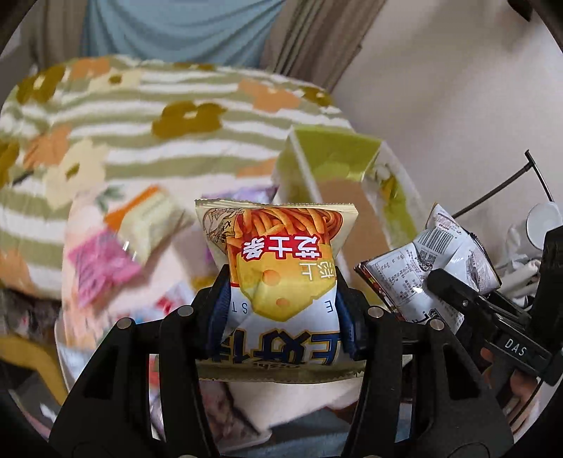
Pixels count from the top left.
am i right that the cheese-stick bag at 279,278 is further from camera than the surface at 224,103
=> no
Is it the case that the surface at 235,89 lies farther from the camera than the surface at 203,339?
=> yes
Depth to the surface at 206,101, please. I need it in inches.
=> 28.9 inches
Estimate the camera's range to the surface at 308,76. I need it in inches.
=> 51.7 inches
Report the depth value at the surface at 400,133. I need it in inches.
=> 36.6 inches
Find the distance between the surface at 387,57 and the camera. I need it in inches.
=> 34.6 inches
